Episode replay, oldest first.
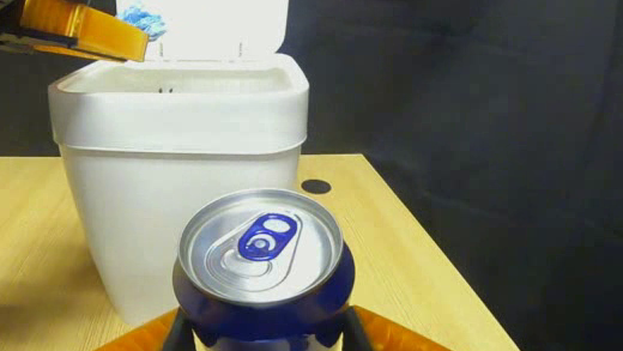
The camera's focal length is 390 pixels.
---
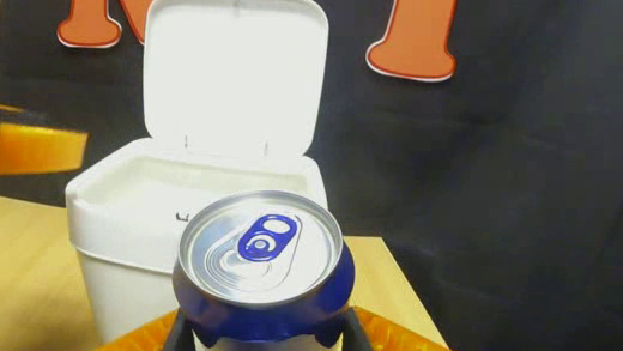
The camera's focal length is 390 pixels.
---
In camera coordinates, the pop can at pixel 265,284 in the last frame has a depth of 10.5 centimetres.
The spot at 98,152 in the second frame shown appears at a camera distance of 58.5 centimetres.
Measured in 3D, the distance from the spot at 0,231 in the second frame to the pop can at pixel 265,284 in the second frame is 67.5 centimetres.
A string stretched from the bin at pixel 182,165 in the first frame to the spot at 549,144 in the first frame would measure 69.5 centimetres.
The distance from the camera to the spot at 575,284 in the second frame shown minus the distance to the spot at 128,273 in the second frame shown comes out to 38.5 centimetres.
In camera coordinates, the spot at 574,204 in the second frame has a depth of 59.8 centimetres.
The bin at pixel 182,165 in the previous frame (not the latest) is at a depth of 24.8 centimetres.
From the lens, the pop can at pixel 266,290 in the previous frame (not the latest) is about 10.7 centimetres away.
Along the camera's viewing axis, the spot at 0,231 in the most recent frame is 51.5 centimetres out.
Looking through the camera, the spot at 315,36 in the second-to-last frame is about 57.8 centimetres away.
